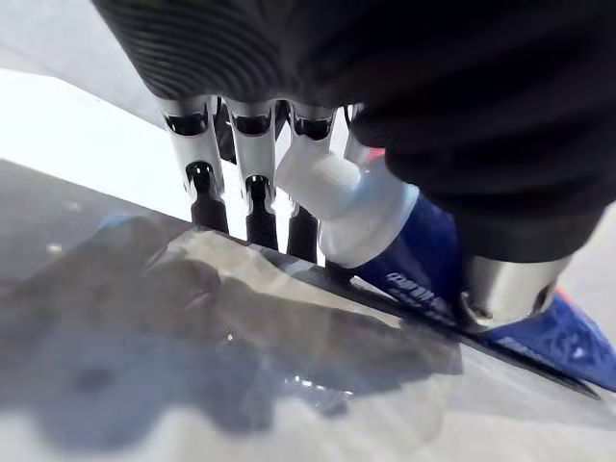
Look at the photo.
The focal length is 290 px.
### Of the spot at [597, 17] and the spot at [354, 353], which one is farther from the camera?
The spot at [354, 353].

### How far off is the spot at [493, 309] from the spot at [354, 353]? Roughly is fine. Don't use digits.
Forty-eight millimetres.

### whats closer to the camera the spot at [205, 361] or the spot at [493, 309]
The spot at [205, 361].

